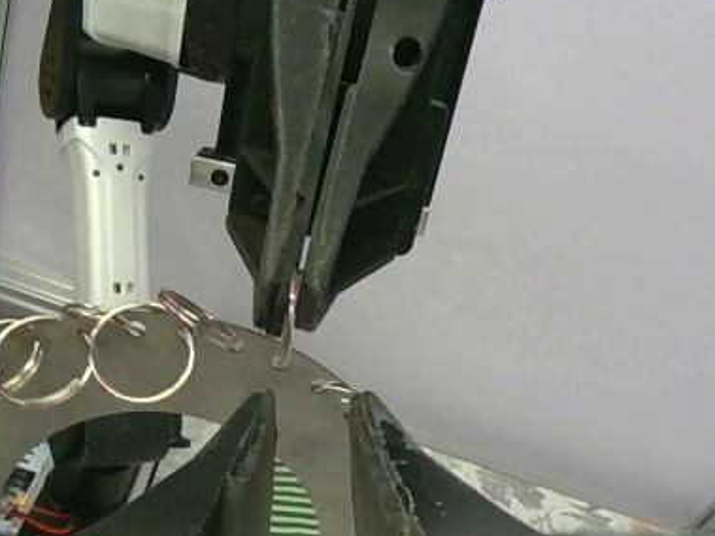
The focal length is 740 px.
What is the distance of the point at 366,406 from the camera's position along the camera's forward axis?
0.132 metres

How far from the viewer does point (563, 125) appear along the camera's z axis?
76.6 cm

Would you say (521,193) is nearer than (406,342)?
Yes

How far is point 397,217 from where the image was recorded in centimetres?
23.4

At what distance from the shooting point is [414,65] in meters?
0.200

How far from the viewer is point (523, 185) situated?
2.610 feet

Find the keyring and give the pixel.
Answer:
[142,353]

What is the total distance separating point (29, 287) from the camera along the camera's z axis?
827 millimetres

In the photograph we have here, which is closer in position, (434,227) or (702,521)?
(434,227)

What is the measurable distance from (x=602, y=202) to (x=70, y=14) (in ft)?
1.818

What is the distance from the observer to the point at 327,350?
0.899 meters

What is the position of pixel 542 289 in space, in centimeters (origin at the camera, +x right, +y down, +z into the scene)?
(20.9, 2.5, 85.1)

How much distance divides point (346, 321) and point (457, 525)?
2.629 ft

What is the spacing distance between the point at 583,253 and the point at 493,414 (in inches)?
9.38

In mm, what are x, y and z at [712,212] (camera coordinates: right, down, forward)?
(374, -58, 803)

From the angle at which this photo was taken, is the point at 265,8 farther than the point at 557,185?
No

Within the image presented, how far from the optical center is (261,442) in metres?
0.112

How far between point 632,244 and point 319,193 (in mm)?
710
